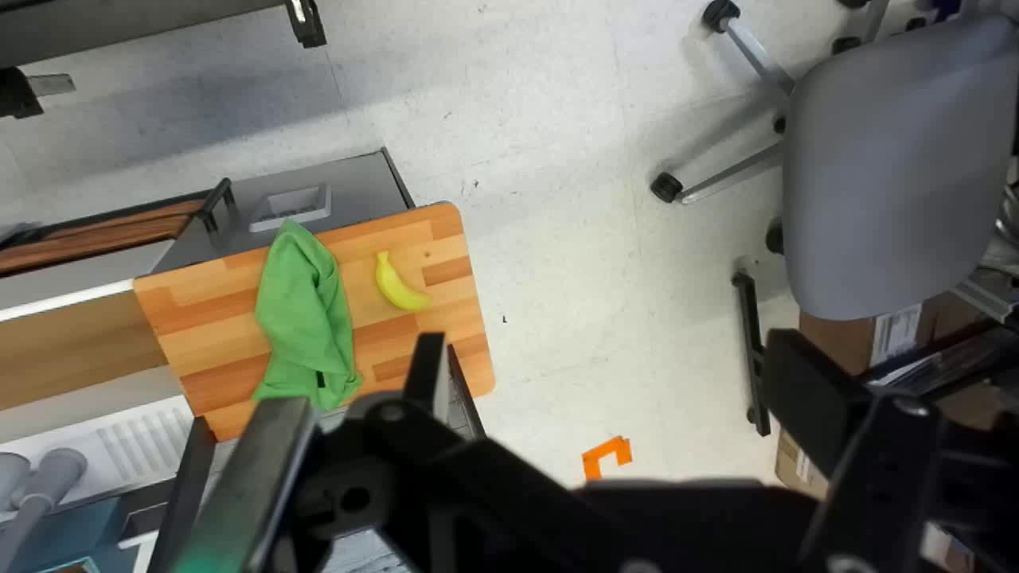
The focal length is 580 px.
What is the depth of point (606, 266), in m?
1.450
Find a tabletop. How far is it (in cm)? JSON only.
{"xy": [207, 342], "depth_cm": 71.7}
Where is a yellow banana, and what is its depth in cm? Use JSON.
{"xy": [397, 287], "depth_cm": 72.4}
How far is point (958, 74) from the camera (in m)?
0.963
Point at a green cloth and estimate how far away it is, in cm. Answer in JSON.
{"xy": [306, 326], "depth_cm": 69.5}
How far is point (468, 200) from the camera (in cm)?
130.3
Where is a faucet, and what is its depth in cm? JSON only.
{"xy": [60, 474], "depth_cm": 69.3}
